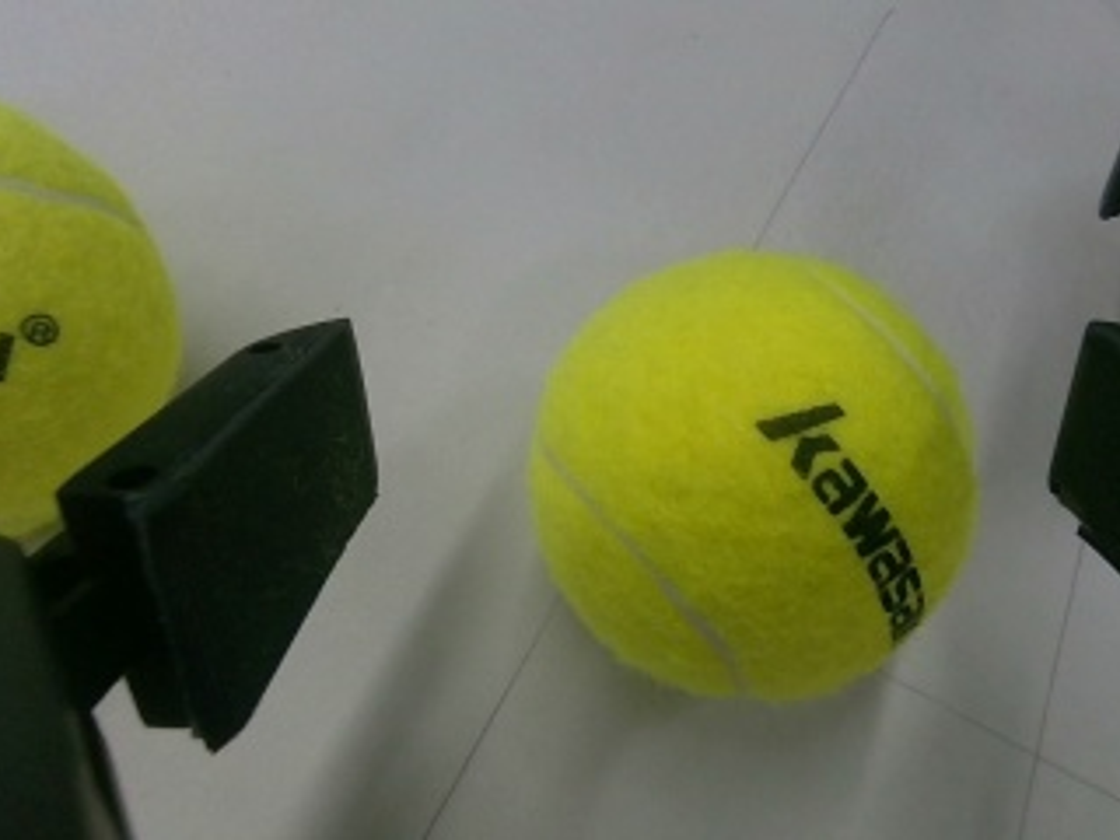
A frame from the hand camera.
The estimated width of the tennis ball at column 754, row 463 is 6.0 cm.
